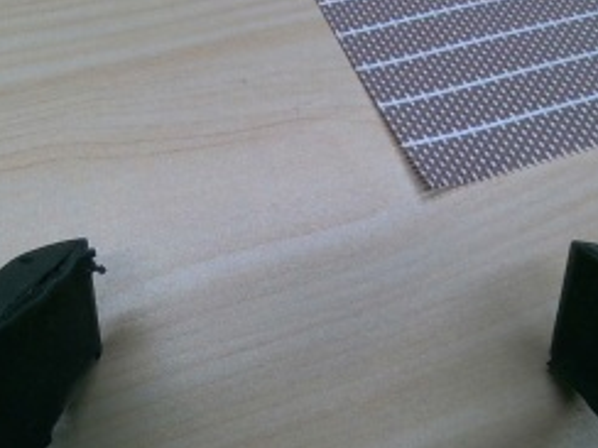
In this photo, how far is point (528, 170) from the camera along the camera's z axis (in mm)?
119

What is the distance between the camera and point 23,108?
123mm

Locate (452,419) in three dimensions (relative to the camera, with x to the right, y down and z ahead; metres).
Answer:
(0.027, 0.035, 0.093)

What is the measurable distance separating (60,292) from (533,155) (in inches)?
4.00

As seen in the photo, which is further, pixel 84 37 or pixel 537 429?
pixel 84 37

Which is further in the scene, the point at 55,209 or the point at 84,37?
the point at 84,37

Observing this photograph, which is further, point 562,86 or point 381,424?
point 562,86

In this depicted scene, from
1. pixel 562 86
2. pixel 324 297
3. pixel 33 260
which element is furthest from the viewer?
pixel 562 86

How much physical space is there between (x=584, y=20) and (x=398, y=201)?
0.08m

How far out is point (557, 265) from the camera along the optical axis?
109 millimetres

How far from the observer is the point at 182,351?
3.80 inches

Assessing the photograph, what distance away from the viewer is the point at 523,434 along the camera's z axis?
0.09 metres

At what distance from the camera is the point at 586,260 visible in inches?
3.16

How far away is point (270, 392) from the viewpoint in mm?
94

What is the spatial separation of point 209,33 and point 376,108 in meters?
0.05

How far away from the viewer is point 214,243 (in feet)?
0.35

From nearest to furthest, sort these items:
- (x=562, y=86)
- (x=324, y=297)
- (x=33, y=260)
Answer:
(x=33, y=260) < (x=324, y=297) < (x=562, y=86)

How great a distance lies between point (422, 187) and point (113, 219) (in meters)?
0.07

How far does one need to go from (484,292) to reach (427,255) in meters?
0.01

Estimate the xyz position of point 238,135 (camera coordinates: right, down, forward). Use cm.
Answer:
(-1.4, -2.0, 12.1)

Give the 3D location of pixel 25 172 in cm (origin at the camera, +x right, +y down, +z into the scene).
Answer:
(-6.0, -1.1, 11.4)

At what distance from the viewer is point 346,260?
107mm

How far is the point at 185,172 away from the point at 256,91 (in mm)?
28
